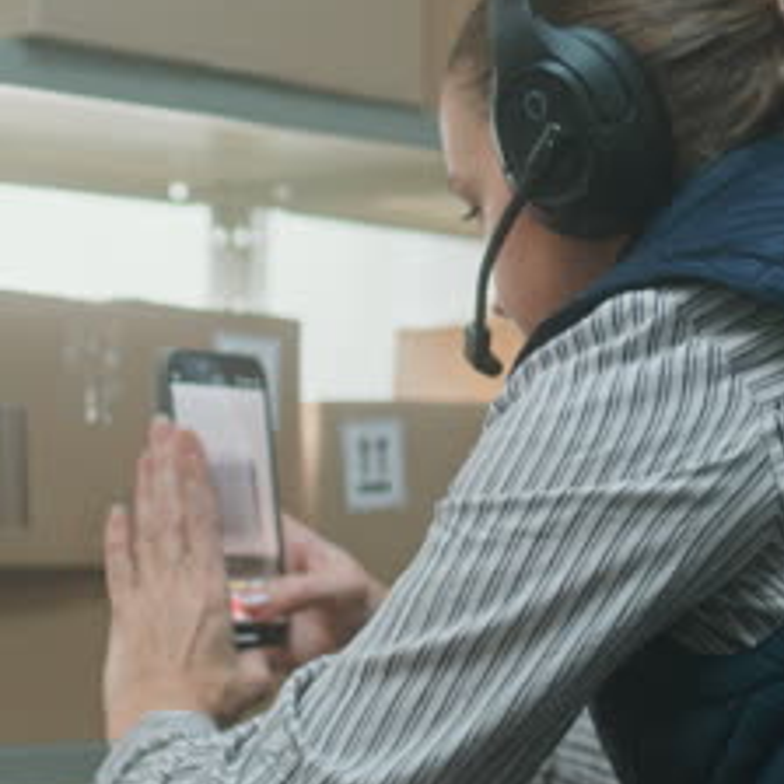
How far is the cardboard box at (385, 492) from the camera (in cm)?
170.2
